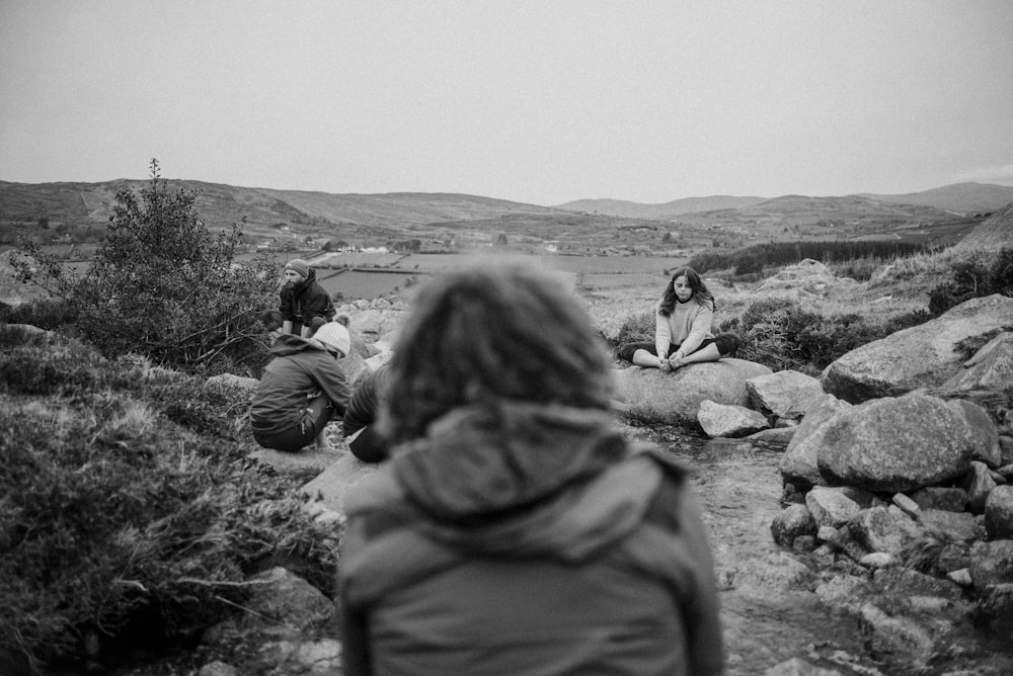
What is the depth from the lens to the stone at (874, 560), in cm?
429.7
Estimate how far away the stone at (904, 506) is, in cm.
472.7
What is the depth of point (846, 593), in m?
4.109
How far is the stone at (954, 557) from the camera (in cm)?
412.5
